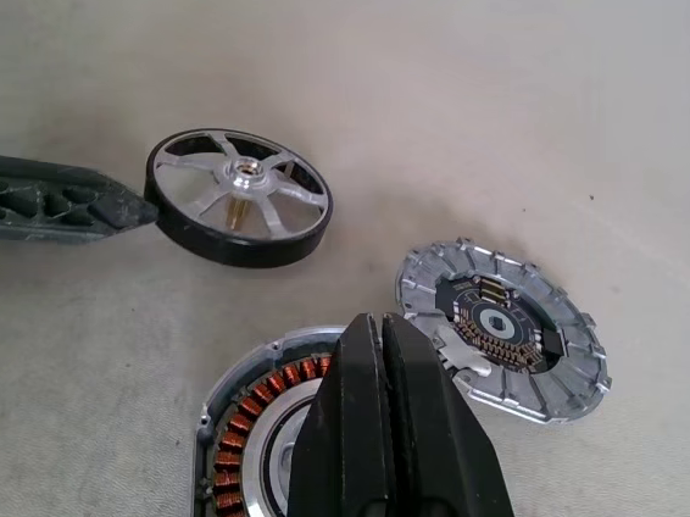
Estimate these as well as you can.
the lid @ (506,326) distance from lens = 20.4 cm
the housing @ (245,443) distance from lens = 15.3 cm
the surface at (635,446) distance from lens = 19.4 cm
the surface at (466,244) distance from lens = 22.7 cm
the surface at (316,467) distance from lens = 6.4 cm
